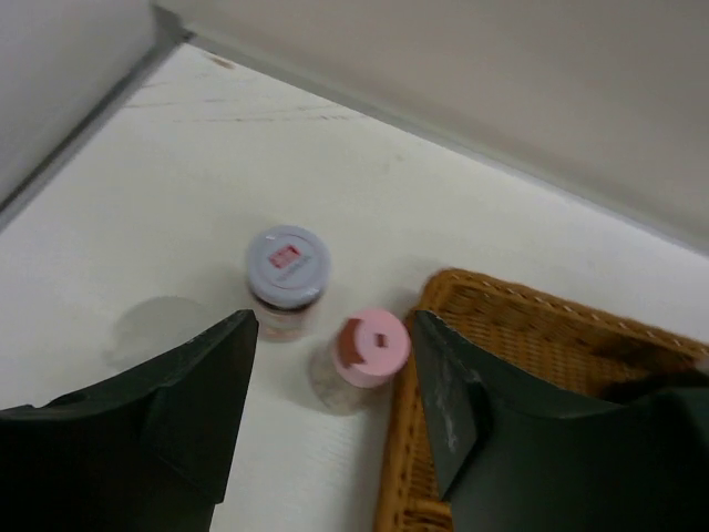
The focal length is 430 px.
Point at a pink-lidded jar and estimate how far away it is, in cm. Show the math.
Location: (371, 347)
Edges: (335, 337), (384, 384)
Span in the image = √((384 − 335)² + (384 − 337)²) = 68 px
Real span ≈ 4.6 cm
Depth = focal length × real span / span in the image = 430 × 4.6 / 68 = 29.1 cm
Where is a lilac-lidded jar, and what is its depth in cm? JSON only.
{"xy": [286, 267], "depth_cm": 30.9}
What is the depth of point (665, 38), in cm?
38.4
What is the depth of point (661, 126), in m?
0.450
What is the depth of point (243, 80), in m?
0.517
